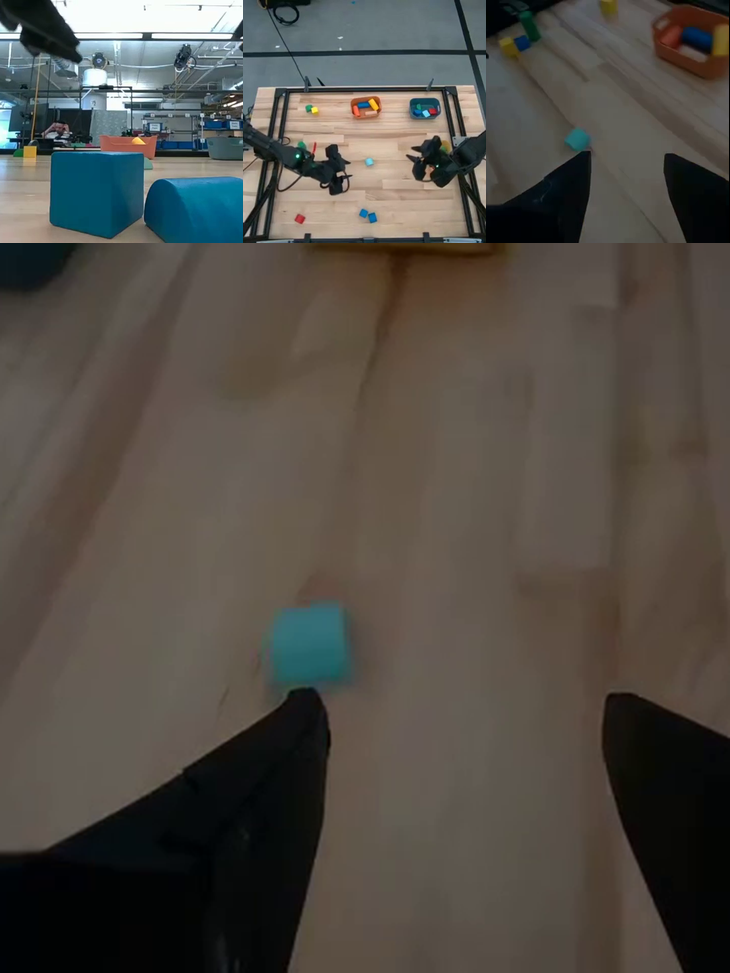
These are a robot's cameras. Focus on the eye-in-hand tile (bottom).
Is the target, the cube at (305, 644), left or right of where the fingers are? Left.
Distance the end effector must still advance to draw even with the cube at (305, 644)? 14.2 centimeters.
